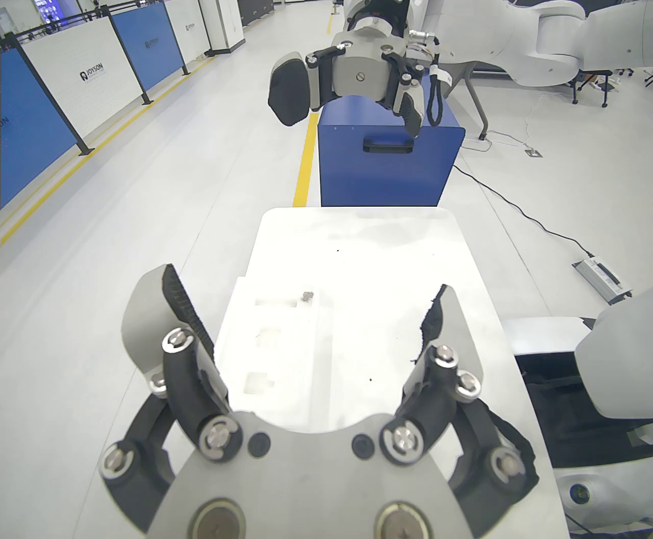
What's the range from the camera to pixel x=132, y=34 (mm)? ~2886 mm
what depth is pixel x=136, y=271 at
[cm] ~146.0 cm
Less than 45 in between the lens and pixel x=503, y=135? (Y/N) N
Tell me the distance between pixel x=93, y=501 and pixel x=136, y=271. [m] ~1.125 m
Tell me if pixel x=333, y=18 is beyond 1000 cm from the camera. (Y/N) N
